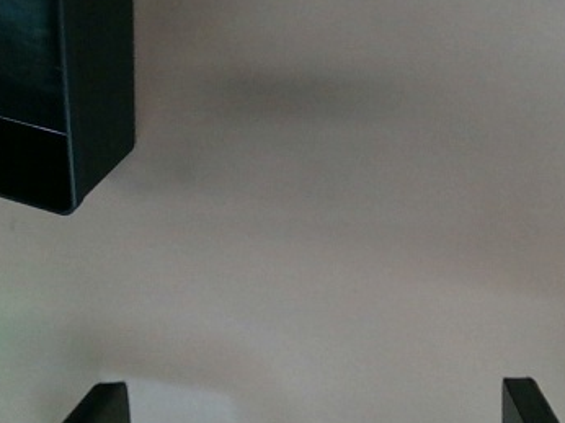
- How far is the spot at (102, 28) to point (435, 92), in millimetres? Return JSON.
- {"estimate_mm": 255}
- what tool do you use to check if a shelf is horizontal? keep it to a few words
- a spirit level
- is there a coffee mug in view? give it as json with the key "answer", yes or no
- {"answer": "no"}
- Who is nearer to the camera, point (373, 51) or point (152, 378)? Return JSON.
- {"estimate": "point (373, 51)"}
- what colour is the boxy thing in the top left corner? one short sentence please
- it's black.
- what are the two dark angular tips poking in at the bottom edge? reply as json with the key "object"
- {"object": "gripper fingertips"}
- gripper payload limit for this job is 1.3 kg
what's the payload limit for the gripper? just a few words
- 1.3 kg
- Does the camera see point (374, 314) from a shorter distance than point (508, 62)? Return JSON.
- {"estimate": false}
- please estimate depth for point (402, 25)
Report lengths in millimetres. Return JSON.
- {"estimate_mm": 456}
